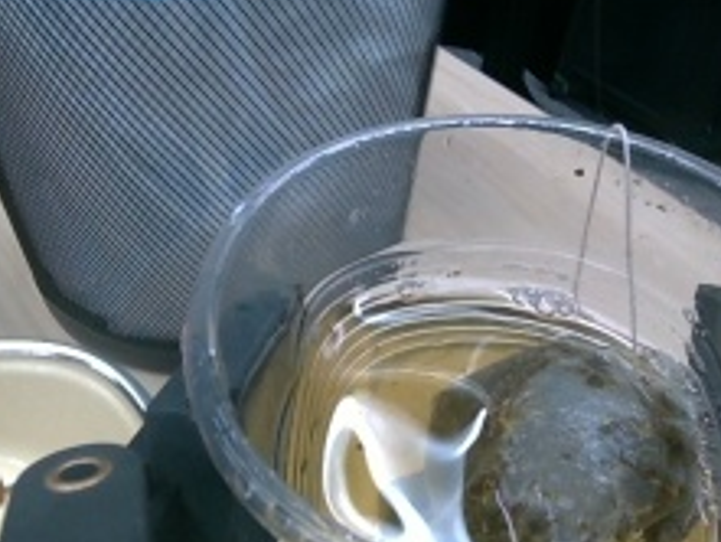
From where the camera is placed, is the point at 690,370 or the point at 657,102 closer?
the point at 690,370

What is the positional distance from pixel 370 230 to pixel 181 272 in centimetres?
20.8

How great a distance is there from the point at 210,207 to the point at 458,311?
17.4 centimetres

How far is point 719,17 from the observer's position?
1.50 meters

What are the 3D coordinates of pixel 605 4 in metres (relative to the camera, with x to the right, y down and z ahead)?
(0.588, -0.640, 1.660)

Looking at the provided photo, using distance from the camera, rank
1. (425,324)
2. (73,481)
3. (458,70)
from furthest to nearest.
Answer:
(458,70), (425,324), (73,481)

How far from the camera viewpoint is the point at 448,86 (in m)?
0.60

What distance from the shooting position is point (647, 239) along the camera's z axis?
0.361 feet

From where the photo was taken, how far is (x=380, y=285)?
12.9cm

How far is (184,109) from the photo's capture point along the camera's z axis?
0.850ft

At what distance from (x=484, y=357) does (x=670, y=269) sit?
0.147 ft

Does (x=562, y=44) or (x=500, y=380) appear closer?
(x=500, y=380)

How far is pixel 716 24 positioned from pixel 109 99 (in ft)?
5.25

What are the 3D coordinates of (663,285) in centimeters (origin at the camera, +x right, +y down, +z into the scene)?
(5.0, 0.2, 11.2)

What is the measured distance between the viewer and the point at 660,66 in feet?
5.40

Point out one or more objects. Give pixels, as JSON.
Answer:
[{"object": "tea bag", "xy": [575, 468]}]

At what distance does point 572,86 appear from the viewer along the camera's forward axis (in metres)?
1.83

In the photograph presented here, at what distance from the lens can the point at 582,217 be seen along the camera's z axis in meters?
0.12
